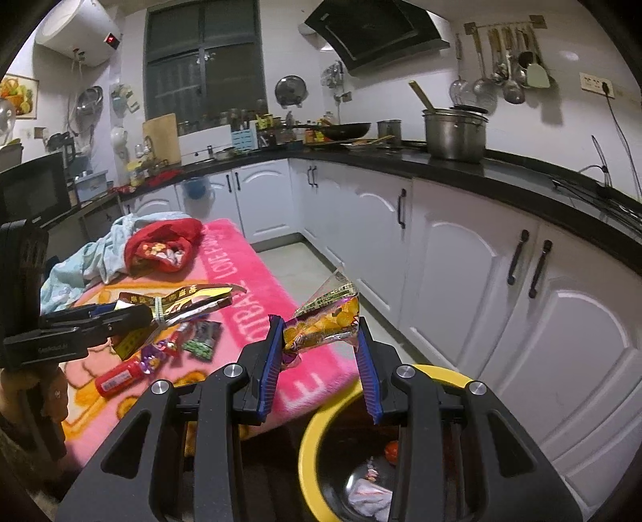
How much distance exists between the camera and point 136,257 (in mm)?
525

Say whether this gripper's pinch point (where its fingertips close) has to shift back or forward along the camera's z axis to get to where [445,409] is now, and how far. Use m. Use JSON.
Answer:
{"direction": "back", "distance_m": 0.067}

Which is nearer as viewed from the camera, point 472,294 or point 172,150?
point 472,294

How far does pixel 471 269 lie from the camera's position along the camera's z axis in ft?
1.730

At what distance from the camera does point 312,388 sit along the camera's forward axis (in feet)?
0.881

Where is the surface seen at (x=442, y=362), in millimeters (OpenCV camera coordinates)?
(408, 328, 693)

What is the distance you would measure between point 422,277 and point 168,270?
0.718 m

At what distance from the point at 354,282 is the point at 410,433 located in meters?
1.183

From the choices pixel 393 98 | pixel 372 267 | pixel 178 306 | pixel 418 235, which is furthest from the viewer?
pixel 393 98

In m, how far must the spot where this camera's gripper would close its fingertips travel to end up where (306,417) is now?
0.213

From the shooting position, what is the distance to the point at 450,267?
1.961 feet

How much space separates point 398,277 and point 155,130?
216.8cm

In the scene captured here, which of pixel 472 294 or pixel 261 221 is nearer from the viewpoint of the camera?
pixel 472 294

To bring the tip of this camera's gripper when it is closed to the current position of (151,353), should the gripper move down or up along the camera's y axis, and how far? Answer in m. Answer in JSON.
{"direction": "down", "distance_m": 0.096}

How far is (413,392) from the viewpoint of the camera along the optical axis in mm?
67

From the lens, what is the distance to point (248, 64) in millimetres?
1684

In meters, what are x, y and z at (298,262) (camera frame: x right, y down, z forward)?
(-0.141, -0.004, 1.703)

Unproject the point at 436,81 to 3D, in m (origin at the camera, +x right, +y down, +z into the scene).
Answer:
(0.598, -0.926, 0.894)

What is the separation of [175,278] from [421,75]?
1450 millimetres

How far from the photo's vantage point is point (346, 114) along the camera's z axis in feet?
5.790

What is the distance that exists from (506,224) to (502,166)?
1.119 ft

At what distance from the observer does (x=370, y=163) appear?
2.604 feet

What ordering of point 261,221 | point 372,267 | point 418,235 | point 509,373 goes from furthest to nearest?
point 261,221 → point 372,267 → point 418,235 → point 509,373

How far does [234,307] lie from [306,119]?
216.6cm

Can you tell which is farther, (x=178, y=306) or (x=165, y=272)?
(x=165, y=272)

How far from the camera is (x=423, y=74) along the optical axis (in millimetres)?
943

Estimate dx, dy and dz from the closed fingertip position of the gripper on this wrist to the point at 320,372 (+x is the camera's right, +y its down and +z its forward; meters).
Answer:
(0.001, 0.100, 0.159)
